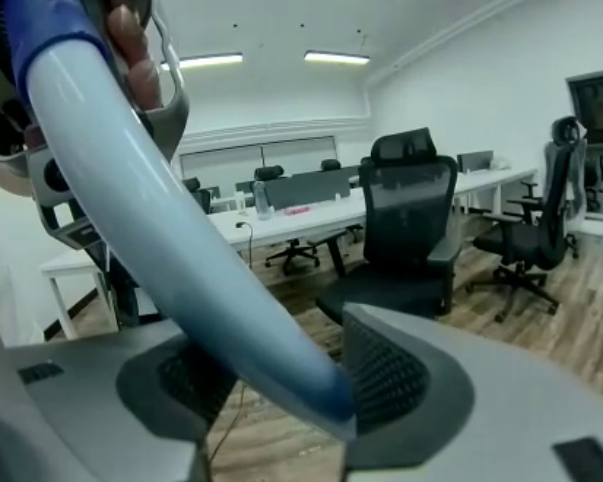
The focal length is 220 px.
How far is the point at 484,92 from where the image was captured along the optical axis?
2.377m

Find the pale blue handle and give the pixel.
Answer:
[170,219]

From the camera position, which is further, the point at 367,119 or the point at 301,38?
the point at 367,119

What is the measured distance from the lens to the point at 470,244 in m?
2.512

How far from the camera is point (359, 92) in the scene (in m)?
4.606

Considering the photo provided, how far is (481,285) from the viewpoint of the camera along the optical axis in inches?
68.31

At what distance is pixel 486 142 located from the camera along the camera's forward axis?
105.08 inches

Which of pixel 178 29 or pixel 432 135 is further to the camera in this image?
pixel 432 135

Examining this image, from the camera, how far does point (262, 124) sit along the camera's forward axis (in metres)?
4.251

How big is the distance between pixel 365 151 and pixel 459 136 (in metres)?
2.637

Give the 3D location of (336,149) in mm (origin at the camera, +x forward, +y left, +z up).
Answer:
(5357, -936, 2341)

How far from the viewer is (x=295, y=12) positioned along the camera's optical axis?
2440 mm

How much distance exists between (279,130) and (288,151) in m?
0.762

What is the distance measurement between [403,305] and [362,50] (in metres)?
5.112

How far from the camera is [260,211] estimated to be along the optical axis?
1.644m

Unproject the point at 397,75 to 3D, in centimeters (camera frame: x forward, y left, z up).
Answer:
(371.0, -214.8, 345.3)

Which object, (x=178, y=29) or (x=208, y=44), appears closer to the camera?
(x=178, y=29)

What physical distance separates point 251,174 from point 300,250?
2960 mm
